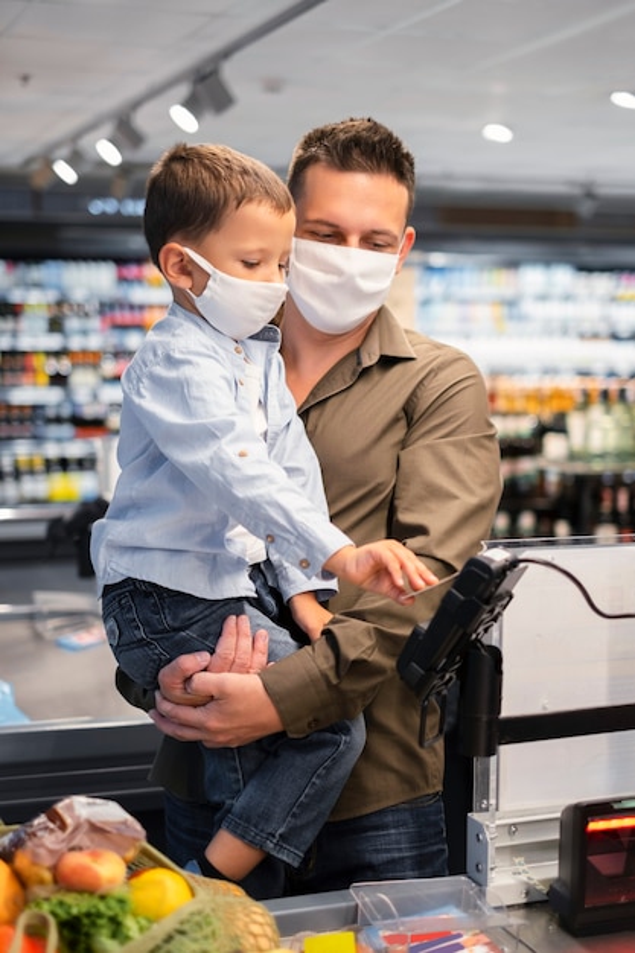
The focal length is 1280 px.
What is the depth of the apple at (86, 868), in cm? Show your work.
Endpoints: (55, 868), (127, 873)
Physical span ~ 6.8 cm
Apparent span = sqrt((127 - 55)**2 + (873 - 868)**2) = 72 px
Depth = focal length * physical span / apparent span = 1280 * 6.8 / 72 = 120.9 cm
